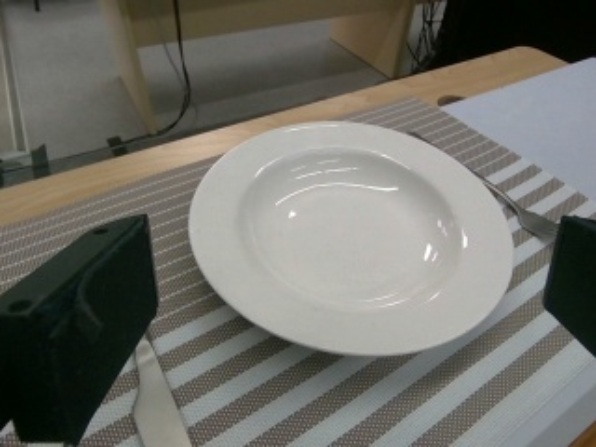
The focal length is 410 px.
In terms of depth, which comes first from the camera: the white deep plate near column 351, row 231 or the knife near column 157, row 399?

knife

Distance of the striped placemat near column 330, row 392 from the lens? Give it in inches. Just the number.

8.7

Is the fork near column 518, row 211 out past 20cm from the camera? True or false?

true

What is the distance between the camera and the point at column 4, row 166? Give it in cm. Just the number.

144.3

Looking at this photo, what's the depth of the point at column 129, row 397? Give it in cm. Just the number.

21.7

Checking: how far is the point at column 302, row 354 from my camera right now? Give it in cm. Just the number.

23.7

